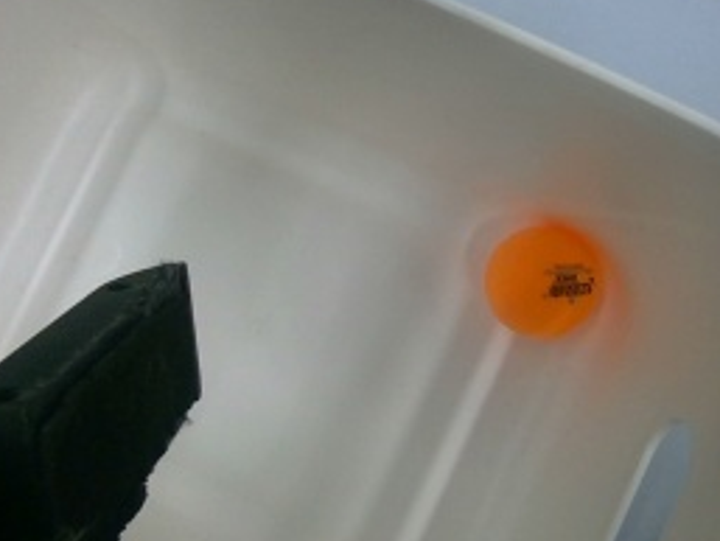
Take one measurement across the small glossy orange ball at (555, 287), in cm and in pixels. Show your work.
Physical size ≈ 4.4 cm
Edge pixels: (506, 239), (588, 320)
Size in pixels = sqrt((588 - 506)^2 + (320 - 239)^2) = 115 px
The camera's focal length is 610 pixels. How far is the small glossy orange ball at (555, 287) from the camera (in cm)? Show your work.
Distance from the camera = focal length * physical size / size in pixels = 610 * 4.4 / 115 = 23.3 cm
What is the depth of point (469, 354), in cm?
24.3
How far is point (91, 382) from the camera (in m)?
0.07
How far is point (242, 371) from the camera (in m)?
0.25
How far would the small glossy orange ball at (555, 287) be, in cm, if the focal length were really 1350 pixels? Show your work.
Distance from the camera = focal length * physical size / size in pixels = 1350 * 4.4 / 115 = 51.7 cm
